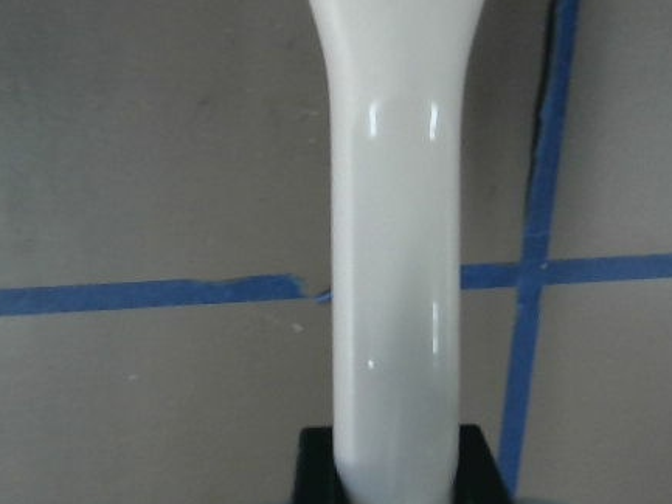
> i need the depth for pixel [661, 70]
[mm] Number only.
232
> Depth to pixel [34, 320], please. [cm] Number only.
24
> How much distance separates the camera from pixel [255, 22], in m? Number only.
0.21
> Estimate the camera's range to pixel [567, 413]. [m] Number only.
0.29
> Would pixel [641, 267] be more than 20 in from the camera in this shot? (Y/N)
N
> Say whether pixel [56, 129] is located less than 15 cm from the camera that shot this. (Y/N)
N
